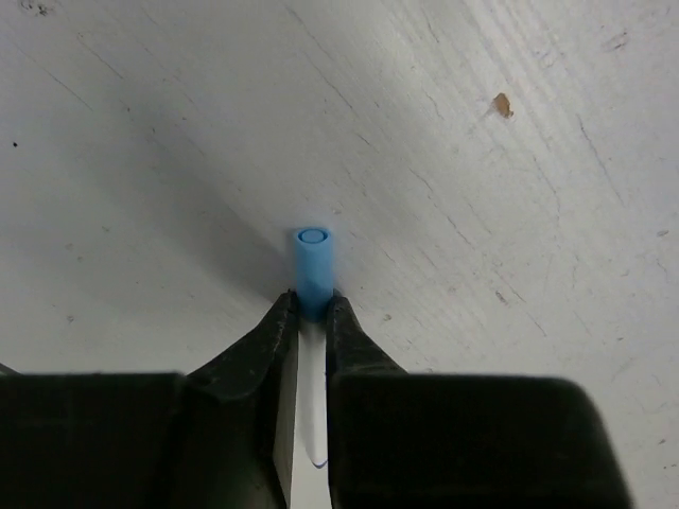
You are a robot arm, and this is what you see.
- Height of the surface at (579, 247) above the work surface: 0 centimetres
